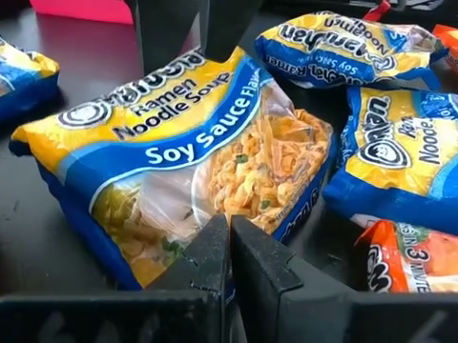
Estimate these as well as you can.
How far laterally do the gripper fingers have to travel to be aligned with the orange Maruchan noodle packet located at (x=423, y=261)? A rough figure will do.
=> right 6 centimetres
